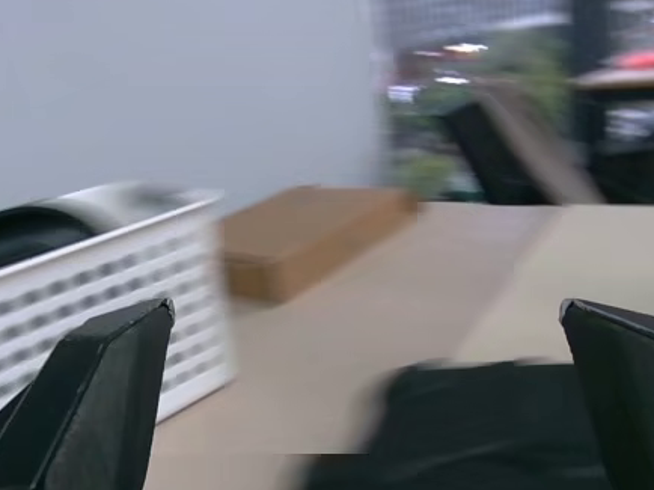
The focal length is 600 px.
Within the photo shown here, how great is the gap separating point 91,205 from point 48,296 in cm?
15.8

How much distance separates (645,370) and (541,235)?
56.2 centimetres

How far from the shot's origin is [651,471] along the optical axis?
0.075 m

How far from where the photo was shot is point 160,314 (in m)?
0.098

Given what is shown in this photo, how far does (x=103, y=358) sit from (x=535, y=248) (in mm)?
558

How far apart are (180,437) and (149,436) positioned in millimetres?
297

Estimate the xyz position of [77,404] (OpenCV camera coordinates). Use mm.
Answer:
(-28, 18, 65)

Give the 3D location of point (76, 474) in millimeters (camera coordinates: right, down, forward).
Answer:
(-27, 25, 63)

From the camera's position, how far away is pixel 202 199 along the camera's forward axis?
0.379 meters

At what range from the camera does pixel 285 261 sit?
1.736 feet

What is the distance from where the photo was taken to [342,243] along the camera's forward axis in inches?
23.65

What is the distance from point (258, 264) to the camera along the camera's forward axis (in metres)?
0.523

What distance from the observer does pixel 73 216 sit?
419 millimetres

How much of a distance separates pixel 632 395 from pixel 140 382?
0.069 metres

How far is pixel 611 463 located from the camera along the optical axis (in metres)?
0.084

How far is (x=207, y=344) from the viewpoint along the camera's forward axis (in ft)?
1.279

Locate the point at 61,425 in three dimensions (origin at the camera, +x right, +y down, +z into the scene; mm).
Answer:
(-29, 19, 62)

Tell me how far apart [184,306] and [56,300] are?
8.1cm
